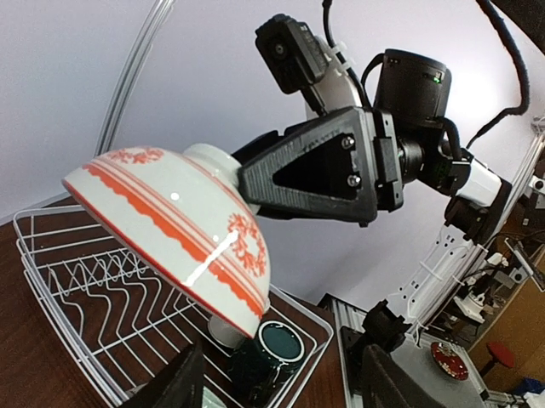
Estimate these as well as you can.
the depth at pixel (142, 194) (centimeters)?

8.1 cm

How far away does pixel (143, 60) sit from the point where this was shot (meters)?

0.592 m

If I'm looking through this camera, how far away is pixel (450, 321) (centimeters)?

100.2 cm

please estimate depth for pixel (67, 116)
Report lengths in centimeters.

46.5 cm

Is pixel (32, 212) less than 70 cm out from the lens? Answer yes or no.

Yes

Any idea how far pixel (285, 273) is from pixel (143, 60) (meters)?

0.658 m

